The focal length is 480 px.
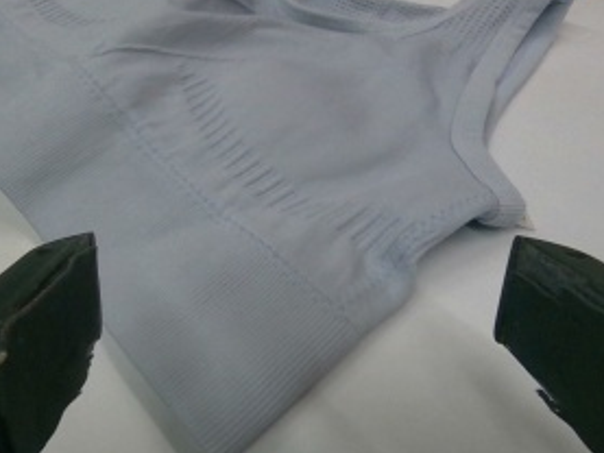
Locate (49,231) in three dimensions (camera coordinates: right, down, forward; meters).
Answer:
(-0.095, 0.002, 0.168)

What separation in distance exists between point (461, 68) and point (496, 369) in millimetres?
169

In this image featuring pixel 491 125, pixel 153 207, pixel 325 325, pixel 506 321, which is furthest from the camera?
pixel 491 125

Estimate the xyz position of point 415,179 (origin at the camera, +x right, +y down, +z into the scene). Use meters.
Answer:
(0.042, -0.018, 0.184)

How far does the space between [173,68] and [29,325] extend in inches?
6.73

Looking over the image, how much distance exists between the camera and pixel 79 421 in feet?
0.418

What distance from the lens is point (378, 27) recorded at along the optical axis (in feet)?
0.911

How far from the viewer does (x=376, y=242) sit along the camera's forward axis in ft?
0.539

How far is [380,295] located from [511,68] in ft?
0.584

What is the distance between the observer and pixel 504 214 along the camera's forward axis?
0.577 ft

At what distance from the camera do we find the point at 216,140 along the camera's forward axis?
193mm

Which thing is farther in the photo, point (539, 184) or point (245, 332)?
point (539, 184)

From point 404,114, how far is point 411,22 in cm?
10.4

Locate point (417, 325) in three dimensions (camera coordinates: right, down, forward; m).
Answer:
(0.037, 0.032, 0.158)

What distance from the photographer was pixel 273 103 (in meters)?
0.211

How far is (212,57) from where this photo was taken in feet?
0.734

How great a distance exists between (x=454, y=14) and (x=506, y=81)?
0.205 feet

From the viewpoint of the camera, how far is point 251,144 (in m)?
0.194

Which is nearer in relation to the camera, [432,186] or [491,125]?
[432,186]

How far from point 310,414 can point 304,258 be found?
0.051 m

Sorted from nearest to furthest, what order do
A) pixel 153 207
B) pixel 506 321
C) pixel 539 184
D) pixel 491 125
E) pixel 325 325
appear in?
pixel 506 321, pixel 325 325, pixel 153 207, pixel 539 184, pixel 491 125

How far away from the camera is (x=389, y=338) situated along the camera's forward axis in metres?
0.153

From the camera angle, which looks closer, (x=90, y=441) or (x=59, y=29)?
(x=90, y=441)
